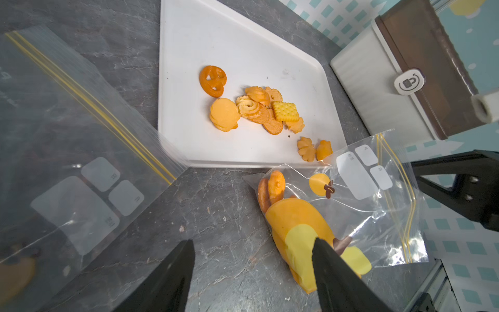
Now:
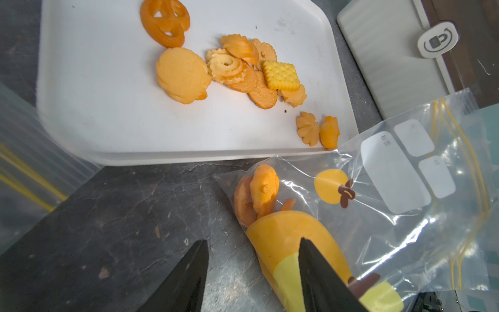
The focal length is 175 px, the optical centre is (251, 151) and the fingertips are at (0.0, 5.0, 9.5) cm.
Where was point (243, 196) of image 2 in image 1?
[264, 189]
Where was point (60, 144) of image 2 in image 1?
[166, 152]
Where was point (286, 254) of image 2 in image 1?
[293, 225]
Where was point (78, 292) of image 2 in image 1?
[170, 236]
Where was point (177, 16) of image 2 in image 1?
[219, 77]
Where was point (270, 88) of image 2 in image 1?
[278, 120]
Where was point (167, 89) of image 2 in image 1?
[215, 122]
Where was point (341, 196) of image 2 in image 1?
[326, 191]
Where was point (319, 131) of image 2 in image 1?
[315, 151]
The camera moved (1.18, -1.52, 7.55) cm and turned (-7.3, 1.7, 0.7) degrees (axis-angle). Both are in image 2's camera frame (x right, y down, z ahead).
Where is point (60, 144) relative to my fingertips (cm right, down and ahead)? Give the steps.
In image 1: (166, 152)
Lens distortion: small
With the camera's turn undone = (166, 152) rotated by (7.3, -1.7, -0.7) degrees = (159, 131)
Disparity in x = 159 - 60 = 99 px
Pixels from centre = 159 - 251 = -92 px
Depth = (focal length * move right - pixels from centre * move ahead) / disparity = (175 * 1.18 - (-92) * 7.55) / 99 = (206.5 - (-694.6)) / 99 = 901.1 / 99 = 9.1 cm
Right of the camera = (x - centre x) * depth / focal length = (60 - 251) * 9.1 / 175 = -9.9 cm
Down from the camera = (y - centre y) * depth / focal length = (144 - 151) * 9.1 / 175 = -0.4 cm
Offset = (right, down, depth) - fingertips = (-9.9, -0.4, 9.1) - (0.0, 5.0, 9.5) = (-9.9, -5.4, -0.4) cm
Is that point where the fingertips would close? no
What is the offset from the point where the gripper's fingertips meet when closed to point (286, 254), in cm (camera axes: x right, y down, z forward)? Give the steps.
In image 1: (293, 225)
Lens distortion: small
With the camera's turn undone = (293, 225) rotated by (7.3, -1.7, -0.7) degrees = (287, 199)
Disparity in y = 199 - 254 = -55 px
Pixels from centre = 199 - 151 = 48 px
Depth = (focal length * move down - pixels from centre * move ahead) / disparity = (175 * (-1.52) - 48 * 7.55) / (-55) = (-266 - 362.4) / (-55) = -628.4 / (-55) = 11.4 cm
Right of the camera ≈ 2.3 cm
Down from the camera ≈ 6.3 cm
Offset = (right, down, depth) - fingertips = (2.3, 6.3, 11.4) - (0.0, 5.0, 9.5) = (2.3, 1.3, 1.9) cm
Is that point where the fingertips would close? no
